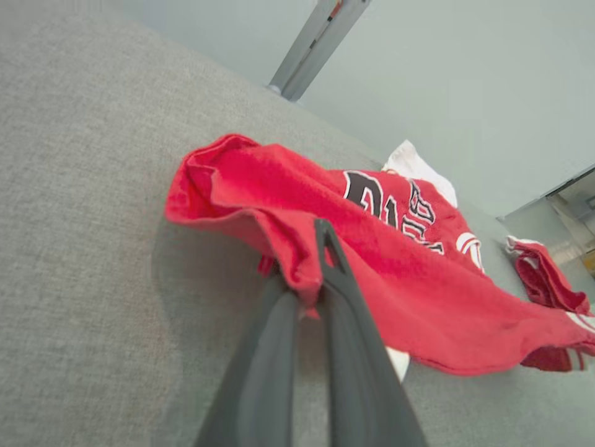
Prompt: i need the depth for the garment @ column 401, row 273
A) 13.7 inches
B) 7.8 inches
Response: B)

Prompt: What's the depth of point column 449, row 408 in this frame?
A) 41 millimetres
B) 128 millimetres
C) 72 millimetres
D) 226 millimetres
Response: D)

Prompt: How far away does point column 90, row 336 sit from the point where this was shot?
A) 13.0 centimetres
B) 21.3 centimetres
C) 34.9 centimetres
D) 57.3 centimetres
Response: A)

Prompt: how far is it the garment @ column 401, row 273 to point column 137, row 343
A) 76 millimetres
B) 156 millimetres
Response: B)

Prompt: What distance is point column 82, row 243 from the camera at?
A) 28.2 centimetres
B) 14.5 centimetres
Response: B)

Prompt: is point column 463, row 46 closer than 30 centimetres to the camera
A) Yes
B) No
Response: B)

